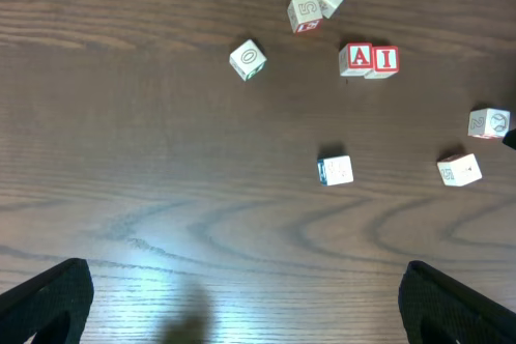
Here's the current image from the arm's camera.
(1) Looking at the cube at (248,59), how wide is it? Tell me briefly.
Solution: The estimated width of the cube at (248,59) is 3.5 cm.
(2) How much distance separates the camera from the block at (460,168)? Tell me briefly.
Solution: The z-distance from the camera to the block at (460,168) is 38.9 cm.
